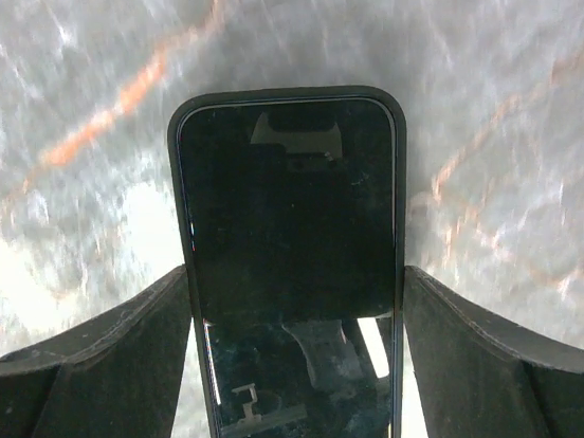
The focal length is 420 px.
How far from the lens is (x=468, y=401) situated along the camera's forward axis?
8.8cm

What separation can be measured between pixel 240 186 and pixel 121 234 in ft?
0.17

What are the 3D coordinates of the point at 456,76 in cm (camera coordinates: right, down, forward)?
(5.4, -4.7, 13.4)

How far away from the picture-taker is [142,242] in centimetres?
15.3

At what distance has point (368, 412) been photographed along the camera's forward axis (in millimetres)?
158

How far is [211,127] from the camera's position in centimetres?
13.2

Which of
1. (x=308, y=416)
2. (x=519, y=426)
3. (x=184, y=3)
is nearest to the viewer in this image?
(x=519, y=426)

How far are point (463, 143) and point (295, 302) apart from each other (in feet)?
0.27

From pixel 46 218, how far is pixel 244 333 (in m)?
0.08

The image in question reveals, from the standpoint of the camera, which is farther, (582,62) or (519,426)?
(582,62)

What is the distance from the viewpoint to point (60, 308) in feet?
0.53

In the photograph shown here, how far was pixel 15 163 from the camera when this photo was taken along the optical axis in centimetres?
14.3

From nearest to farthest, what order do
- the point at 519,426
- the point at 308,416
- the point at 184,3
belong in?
1. the point at 519,426
2. the point at 184,3
3. the point at 308,416

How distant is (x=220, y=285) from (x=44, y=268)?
6.9 centimetres

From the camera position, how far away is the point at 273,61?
13.3 cm

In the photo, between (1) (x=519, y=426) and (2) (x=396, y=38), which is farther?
(2) (x=396, y=38)

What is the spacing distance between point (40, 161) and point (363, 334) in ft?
0.42

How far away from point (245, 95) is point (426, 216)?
3.02 inches

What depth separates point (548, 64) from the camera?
133 mm

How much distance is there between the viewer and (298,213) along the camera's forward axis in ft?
0.45

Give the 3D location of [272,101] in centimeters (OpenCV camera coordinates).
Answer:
(-0.6, -3.7, 13.0)

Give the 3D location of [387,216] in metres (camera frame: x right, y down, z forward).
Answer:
(0.032, -0.001, 0.138)
